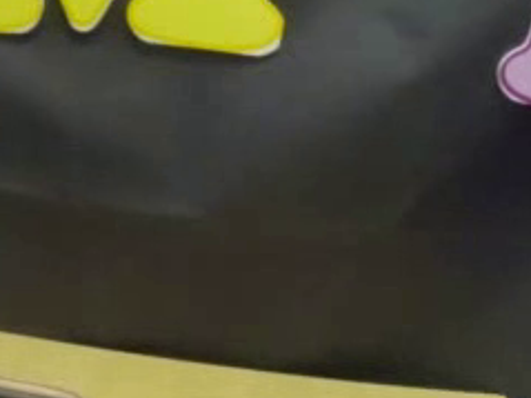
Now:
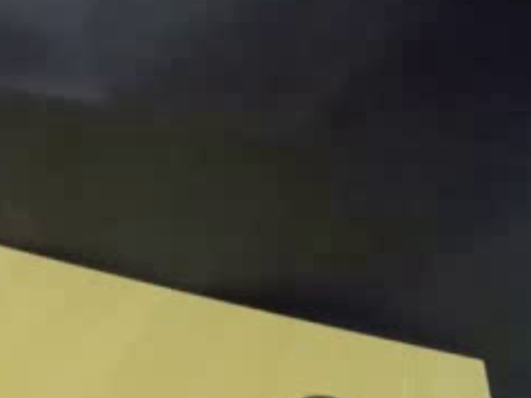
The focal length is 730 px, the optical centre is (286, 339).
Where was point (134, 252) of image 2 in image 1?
[211, 340]
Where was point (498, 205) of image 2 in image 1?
[521, 282]
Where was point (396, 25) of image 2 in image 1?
[451, 144]
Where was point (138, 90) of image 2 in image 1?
[223, 200]
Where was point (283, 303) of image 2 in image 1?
[345, 373]
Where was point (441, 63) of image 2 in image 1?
[484, 174]
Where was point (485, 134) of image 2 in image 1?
[515, 228]
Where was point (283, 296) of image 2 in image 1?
[345, 367]
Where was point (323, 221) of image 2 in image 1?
[383, 305]
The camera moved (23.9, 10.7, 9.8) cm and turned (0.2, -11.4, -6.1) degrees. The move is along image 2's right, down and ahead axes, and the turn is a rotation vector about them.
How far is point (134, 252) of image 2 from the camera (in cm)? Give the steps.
In image 1: (211, 340)
Lens distortion: too large to triangulate
Depth ≈ 74.2 cm
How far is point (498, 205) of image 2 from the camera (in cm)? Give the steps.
In image 1: (521, 282)
Lens distortion: too large to triangulate
Depth ≈ 65.0 cm
